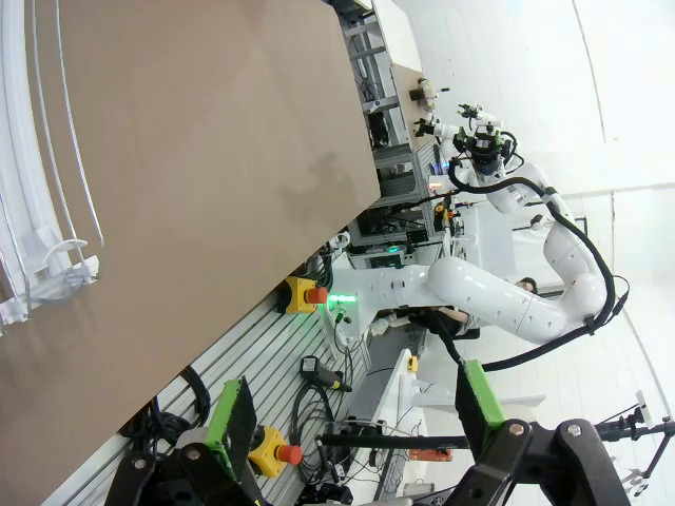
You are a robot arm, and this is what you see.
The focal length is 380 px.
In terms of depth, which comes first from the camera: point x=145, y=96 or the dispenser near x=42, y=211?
dispenser near x=42, y=211
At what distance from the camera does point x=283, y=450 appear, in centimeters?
66.1
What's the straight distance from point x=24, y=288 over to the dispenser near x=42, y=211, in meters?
0.070
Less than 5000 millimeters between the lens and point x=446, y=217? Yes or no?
yes
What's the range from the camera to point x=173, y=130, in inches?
16.8
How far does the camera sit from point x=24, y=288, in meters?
0.246
